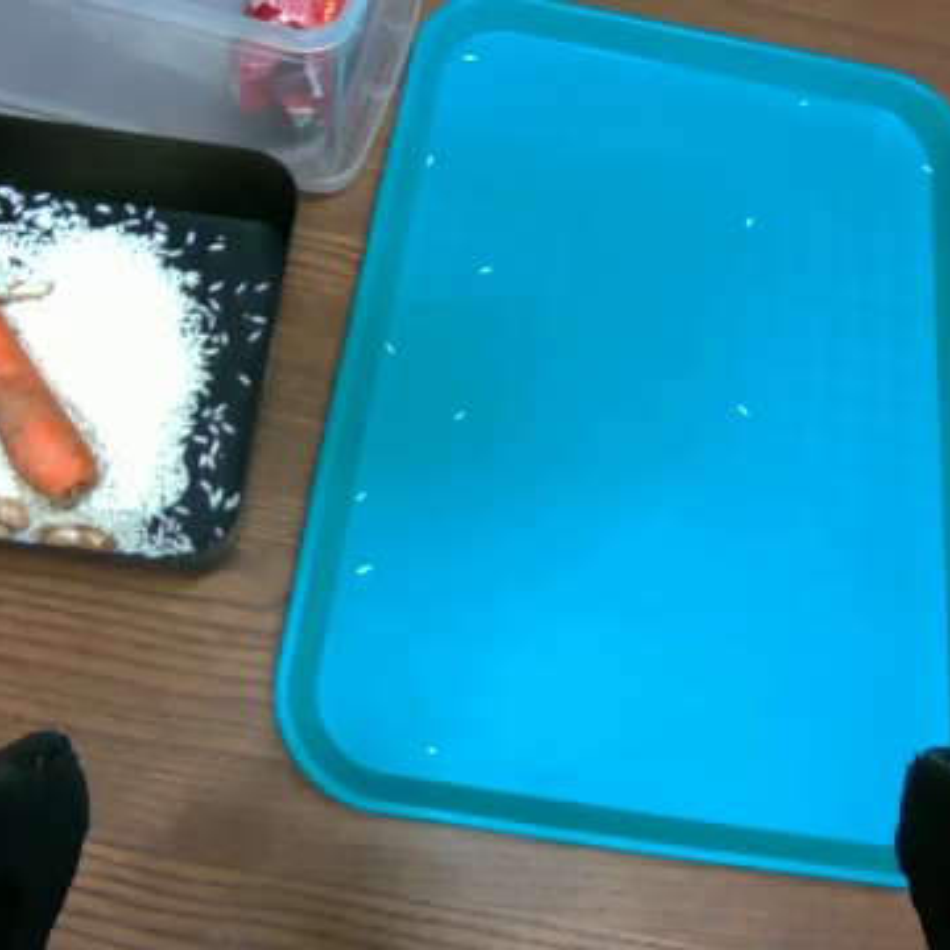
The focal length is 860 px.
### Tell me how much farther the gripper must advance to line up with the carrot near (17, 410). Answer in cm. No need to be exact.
24 cm

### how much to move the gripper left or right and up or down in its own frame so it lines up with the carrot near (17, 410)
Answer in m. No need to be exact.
0.19 m left, 0.05 m down

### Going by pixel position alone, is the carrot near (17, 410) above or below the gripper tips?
above

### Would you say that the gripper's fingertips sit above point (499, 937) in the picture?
yes

